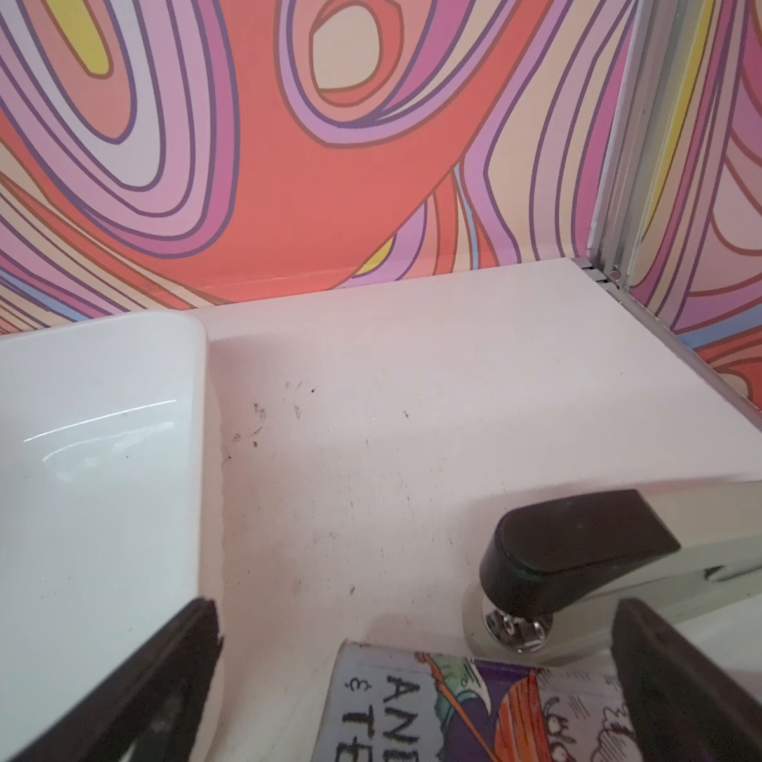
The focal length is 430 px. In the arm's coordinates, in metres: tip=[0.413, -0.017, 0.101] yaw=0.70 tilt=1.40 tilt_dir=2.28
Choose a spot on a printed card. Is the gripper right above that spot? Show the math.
Printed card: pixel (482, 705)
Going straight down, the gripper lands at: (419, 734)
Offset right in the picture: about 0.021 m
Offset up in the picture: about 0.007 m
Picture right, in the arm's axes = (cos(yaw), sin(yaw)) = (cos(0.70), sin(0.70)) = (0.765, 0.644)
Picture up, in the arm's axes = (-sin(yaw), cos(yaw)) = (-0.644, 0.765)
Move = offset right * picture right + offset up * picture up = 0.021 * (0.765, 0.644) + 0.007 * (-0.644, 0.765) = (0.012, 0.019) m
New position = tip + move = (0.413, -0.017) + (0.012, 0.019) = (0.425, 0.002) m
Distance to move = sqrt(0.012^2 + 0.019^2) = 0.022 m
Lined up (within 0.02 m)? 0.022 >= 0.02, so no
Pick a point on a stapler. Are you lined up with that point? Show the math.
Stapler: pixel (648, 561)
Going straight down, the gripper lands at: (419, 734)
Offset right in the picture: about 0.079 m
Offset up in the picture: about 0.035 m
Picture right, in the arm's axes = (cos(yaw), sin(yaw)) = (cos(0.70), sin(0.70)) = (0.765, 0.644)
Picture up, in the arm's axes = (-sin(yaw), cos(yaw)) = (-0.644, 0.765)
Move = offset right * picture right + offset up * picture up = 0.079 * (0.765, 0.644) + 0.035 * (-0.644, 0.765) = (0.038, 0.078) m
New position = tip + move = (0.413, -0.017) + (0.038, 0.078) = (0.451, 0.061) m
Distance to move = sqrt(0.038^2 + 0.078^2) = 0.087 m
Lined up (within 0.02 m)? 0.087 >= 0.02, so no
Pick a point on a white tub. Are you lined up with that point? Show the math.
White tub: pixel (8, 475)
Going straight down, the gripper lands at: (419, 734)
Offset right in the picture: about -0.239 m
Offset up in the picture: about 0.126 m
Picture right, in the arm's axes = (cos(yaw), sin(yaw)) = (cos(0.70), sin(0.70)) = (0.765, 0.644)
Picture up, in the arm's axes = (-sin(yaw), cos(yaw)) = (-0.644, 0.765)
Move = offset right * picture right + offset up * picture up = -0.239 * (0.765, 0.644) + 0.126 * (-0.644, 0.765) = (-0.264, -0.058) m
New position = tip + move = (0.413, -0.017) + (-0.264, -0.058) = (0.149, -0.075) m
Distance to move = sqrt((-0.264)^2 + (-0.058)^2) = 0.270 m
Lined up (within 0.02 m)? 0.270 >= 0.02, so no
